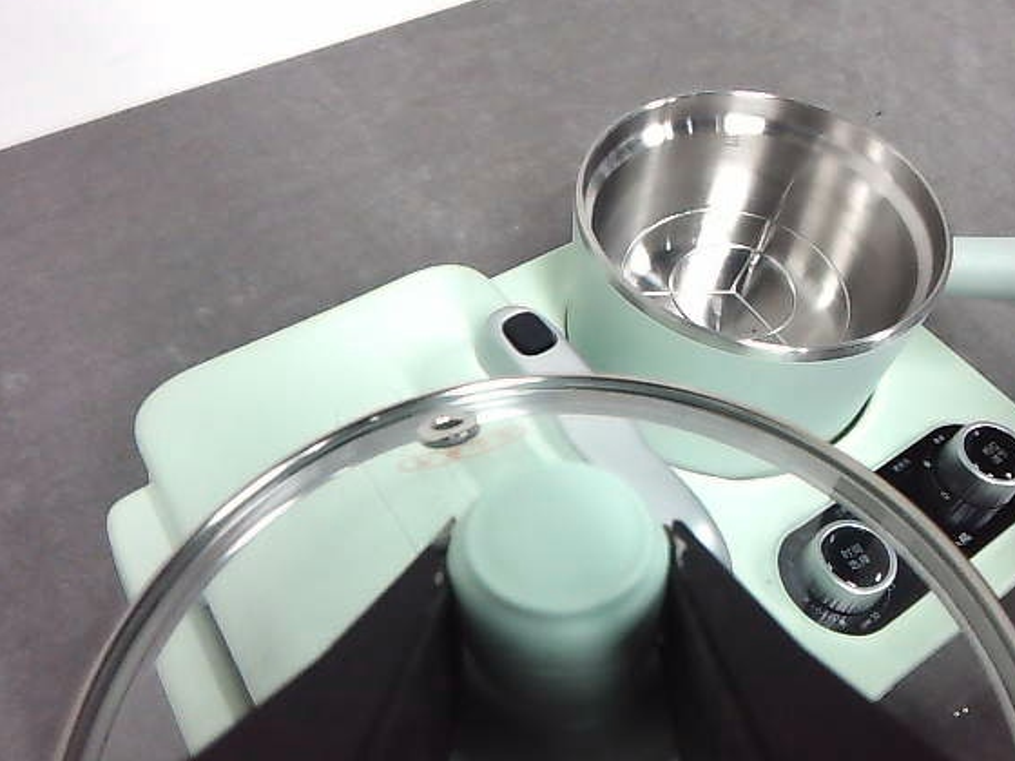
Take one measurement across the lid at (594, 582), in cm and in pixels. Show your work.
Actual size: about 14.9 cm
Edges: (151, 582), (983, 582)
Size in the image = 983 - 151 = 832 px
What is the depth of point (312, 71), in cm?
62.3
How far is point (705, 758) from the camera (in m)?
0.087
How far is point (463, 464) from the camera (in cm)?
31.6
